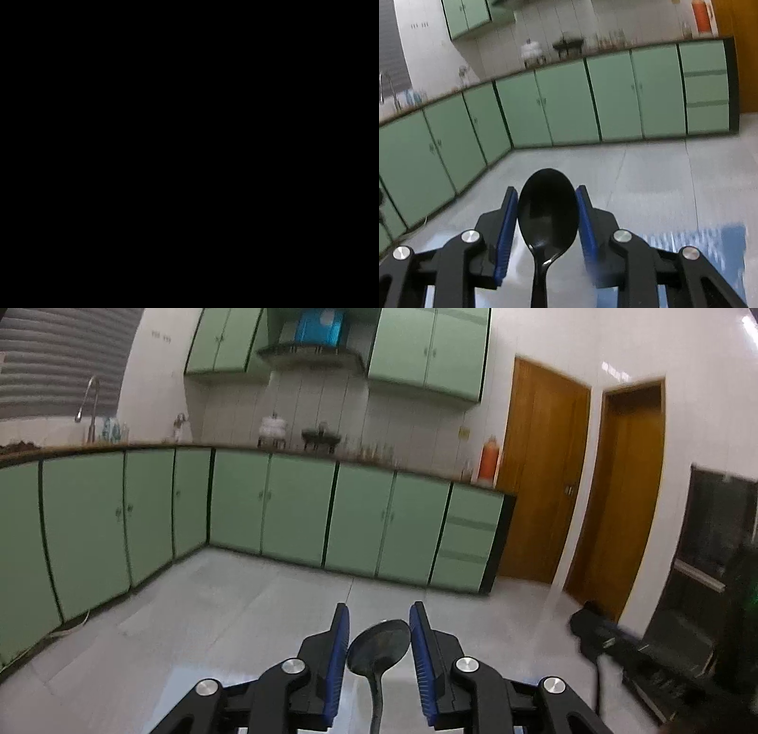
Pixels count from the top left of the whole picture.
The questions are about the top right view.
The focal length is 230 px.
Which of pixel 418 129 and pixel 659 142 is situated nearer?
pixel 418 129

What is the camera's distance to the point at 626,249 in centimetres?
8.1

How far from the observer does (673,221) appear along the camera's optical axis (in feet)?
3.295

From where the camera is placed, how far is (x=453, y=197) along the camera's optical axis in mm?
1590

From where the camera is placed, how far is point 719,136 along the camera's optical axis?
5.225ft

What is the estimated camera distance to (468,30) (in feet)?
6.536

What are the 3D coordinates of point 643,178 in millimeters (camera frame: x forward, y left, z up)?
(1404, -473, -153)

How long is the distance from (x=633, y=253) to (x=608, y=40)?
1915 mm

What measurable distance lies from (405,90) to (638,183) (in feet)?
6.833

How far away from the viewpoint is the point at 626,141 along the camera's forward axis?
191.4 centimetres

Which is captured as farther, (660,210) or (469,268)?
(660,210)

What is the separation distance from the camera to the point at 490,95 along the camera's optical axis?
2.045 metres

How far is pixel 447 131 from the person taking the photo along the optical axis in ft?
5.095

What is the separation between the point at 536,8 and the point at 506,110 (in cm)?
114.7

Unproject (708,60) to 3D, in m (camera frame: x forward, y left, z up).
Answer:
(1.341, -1.024, 0.636)

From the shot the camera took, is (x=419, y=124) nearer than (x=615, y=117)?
Yes

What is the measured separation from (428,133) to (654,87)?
5.488 ft
